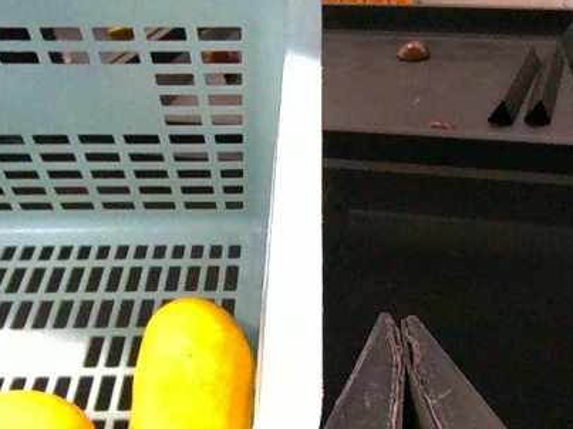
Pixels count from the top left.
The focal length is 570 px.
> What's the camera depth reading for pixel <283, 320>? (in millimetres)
171 mm
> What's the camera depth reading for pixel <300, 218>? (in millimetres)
199 mm
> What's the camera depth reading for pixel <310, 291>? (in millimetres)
178 mm
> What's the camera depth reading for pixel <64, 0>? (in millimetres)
319 mm
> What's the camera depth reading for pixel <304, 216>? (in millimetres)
199 mm
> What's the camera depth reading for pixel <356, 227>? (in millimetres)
782 mm
